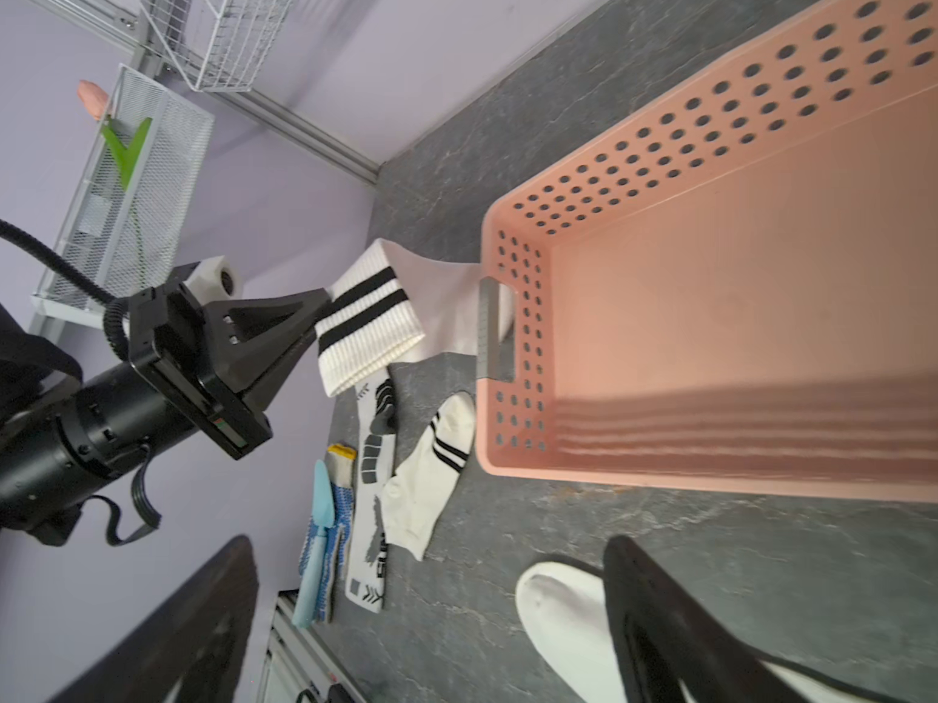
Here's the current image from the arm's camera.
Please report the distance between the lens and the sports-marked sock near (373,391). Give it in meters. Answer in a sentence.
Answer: The sports-marked sock near (373,391) appears at a camera distance of 0.568 m.
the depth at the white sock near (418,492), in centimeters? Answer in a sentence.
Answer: In camera coordinates, the white sock near (418,492) has a depth of 45.1 cm.
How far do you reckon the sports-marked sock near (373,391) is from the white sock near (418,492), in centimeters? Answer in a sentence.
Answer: The sports-marked sock near (373,391) and the white sock near (418,492) are 16.0 cm apart.
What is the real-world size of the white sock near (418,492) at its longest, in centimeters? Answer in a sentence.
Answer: The span of the white sock near (418,492) along its longest direction is 18.0 cm.
